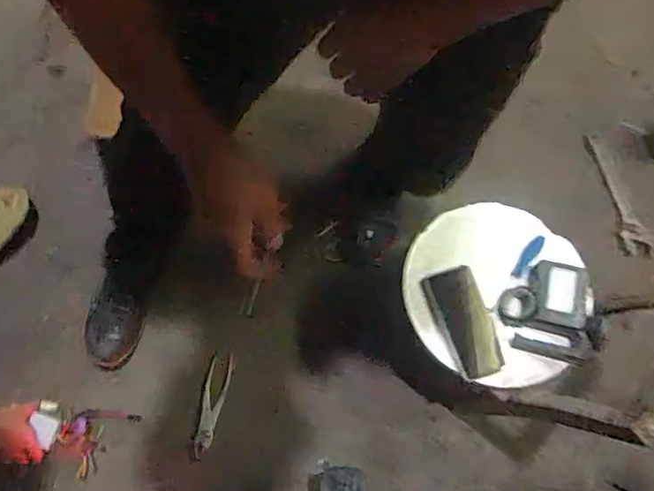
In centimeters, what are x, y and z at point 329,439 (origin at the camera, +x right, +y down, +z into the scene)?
(0.2, 35.9, 99.7)

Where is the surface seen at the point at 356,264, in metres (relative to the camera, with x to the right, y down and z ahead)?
(0.053, 0.040, 1.108)

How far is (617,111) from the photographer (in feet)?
4.191

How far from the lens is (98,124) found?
848mm

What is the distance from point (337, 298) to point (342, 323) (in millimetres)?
49

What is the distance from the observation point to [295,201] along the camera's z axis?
3.574 feet

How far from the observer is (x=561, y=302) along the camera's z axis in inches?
33.27

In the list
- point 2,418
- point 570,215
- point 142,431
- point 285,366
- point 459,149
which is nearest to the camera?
point 459,149

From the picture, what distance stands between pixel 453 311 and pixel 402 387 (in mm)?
270

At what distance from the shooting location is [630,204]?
4.012 feet

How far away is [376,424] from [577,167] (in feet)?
2.369

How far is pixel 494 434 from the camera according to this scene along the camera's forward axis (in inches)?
39.78

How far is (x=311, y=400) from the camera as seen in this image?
1016mm

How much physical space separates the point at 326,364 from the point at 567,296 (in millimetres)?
429

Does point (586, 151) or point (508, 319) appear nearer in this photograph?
point (508, 319)

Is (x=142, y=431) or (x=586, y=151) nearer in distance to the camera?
(x=142, y=431)

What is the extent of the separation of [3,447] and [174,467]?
0.919 ft

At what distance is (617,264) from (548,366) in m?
0.457

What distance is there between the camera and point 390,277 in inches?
43.58

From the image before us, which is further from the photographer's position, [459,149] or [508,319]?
[508,319]

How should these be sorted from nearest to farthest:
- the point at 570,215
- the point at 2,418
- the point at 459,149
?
the point at 459,149 → the point at 2,418 → the point at 570,215

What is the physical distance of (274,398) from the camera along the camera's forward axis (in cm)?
99.0

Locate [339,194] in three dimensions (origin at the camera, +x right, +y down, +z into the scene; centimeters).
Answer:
(1.9, -10.0, 110.8)
